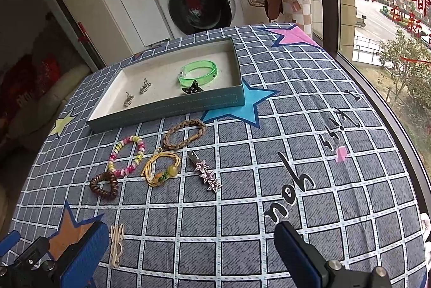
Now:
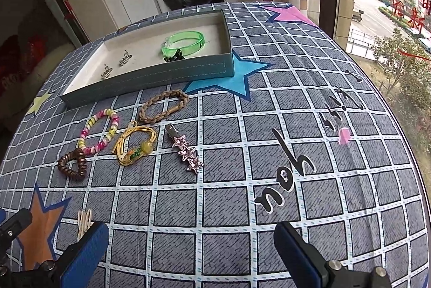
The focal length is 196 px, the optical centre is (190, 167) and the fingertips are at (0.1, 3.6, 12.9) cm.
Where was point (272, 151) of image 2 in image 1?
[278, 171]
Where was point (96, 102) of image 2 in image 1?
[121, 128]
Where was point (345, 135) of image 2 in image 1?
[342, 153]
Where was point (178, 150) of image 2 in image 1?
[200, 173]
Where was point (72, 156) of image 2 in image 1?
[103, 177]
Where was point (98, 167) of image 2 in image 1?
[128, 187]
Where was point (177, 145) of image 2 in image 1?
[198, 169]
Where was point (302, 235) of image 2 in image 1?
[303, 239]
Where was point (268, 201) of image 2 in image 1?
[274, 214]
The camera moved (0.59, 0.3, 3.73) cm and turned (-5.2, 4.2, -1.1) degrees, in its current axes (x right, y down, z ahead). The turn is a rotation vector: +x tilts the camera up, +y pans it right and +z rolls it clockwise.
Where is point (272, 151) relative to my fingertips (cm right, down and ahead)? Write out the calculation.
In image 1: (278, 171)
Lens distortion: too large to triangulate
Depth: about 17.2 cm
Right of the camera: about 7.7 cm
Down from the camera: about -1.5 cm
From the fingertips = (right, down, depth) - fingertips = (7.7, -1.5, 17.2) - (0.1, 3.6, 12.9) = (7.6, -5.1, 4.3) cm
Between the fingers? no
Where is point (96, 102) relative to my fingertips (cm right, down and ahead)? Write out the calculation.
In image 1: (121, 128)
Lens distortion: too large to triangulate
Depth: about 28.6 cm
Right of the camera: about -15.6 cm
Down from the camera: about -10.8 cm
From the fingertips = (right, down, depth) - fingertips = (-15.6, -10.8, 28.6) - (0.1, 3.6, 12.9) = (-15.7, -14.4, 15.7) cm
Between the fingers? no
